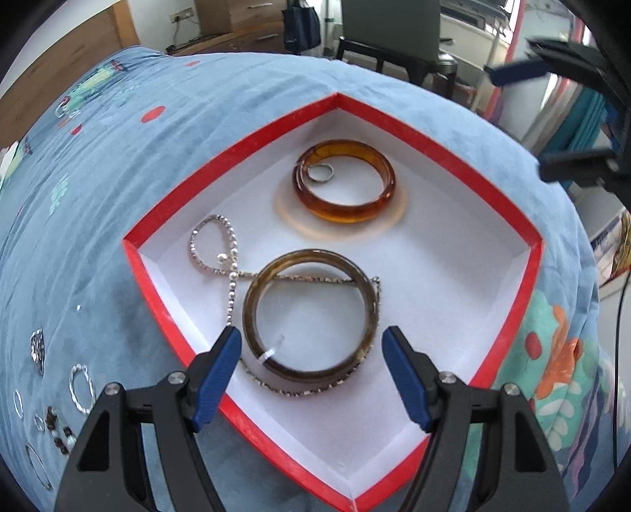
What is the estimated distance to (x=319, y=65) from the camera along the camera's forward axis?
29.2 cm

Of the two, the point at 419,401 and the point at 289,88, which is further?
the point at 289,88

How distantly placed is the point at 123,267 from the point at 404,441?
221 mm

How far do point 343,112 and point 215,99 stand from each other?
183 millimetres

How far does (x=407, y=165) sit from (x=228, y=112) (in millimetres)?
201

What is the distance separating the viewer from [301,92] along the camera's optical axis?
23.1cm

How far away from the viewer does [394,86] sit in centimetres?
25.2

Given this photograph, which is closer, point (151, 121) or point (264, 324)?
point (264, 324)

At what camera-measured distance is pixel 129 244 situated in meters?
0.12

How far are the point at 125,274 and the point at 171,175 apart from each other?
0.10 metres

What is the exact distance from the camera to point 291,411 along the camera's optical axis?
0.11m

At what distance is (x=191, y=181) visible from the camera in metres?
0.14

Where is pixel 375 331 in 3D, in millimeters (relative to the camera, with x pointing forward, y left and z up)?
(126, -35, -37)

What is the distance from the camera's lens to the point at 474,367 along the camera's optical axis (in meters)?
0.11

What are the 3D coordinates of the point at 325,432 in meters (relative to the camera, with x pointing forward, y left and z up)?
(0.109, -0.007, -0.092)

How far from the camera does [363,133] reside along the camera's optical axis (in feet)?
0.59

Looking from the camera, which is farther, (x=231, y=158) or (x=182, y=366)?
(x=231, y=158)
